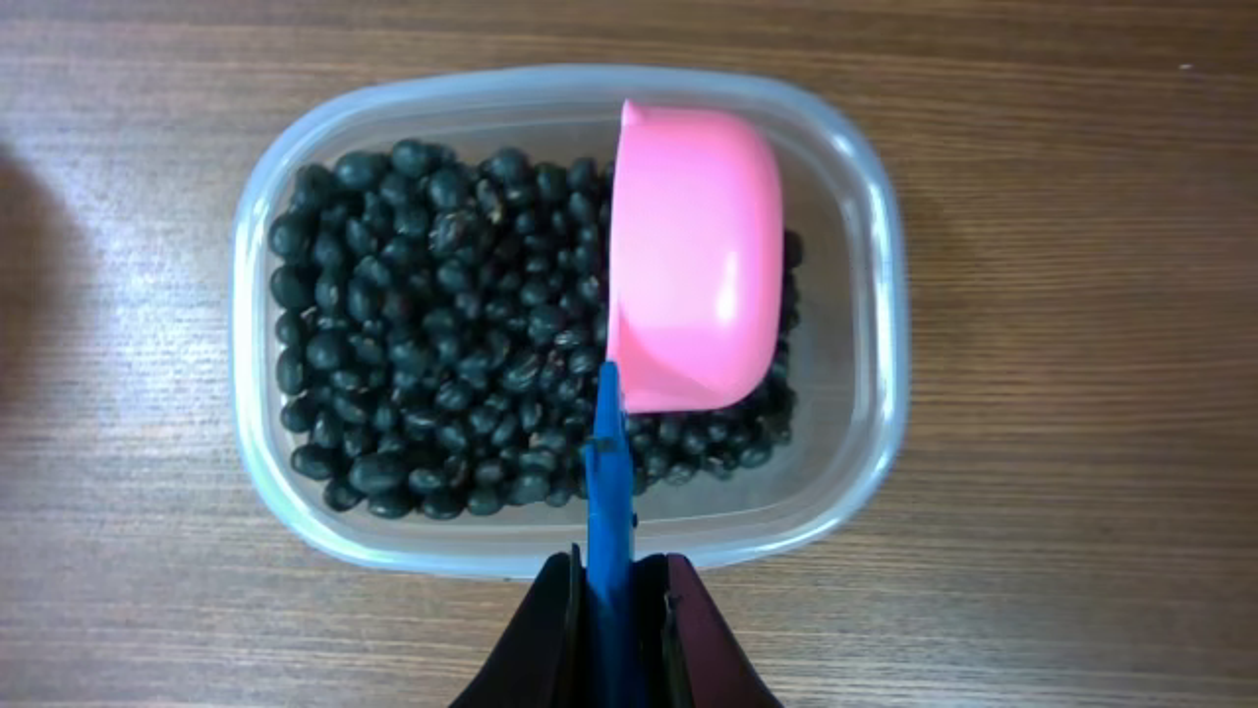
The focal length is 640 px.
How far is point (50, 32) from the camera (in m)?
0.222
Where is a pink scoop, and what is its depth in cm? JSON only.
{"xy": [696, 193], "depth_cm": 13.2}
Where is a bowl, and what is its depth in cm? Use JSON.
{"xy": [543, 109], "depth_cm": 15.4}
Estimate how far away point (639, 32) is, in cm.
22.7
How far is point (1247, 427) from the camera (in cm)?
22.7
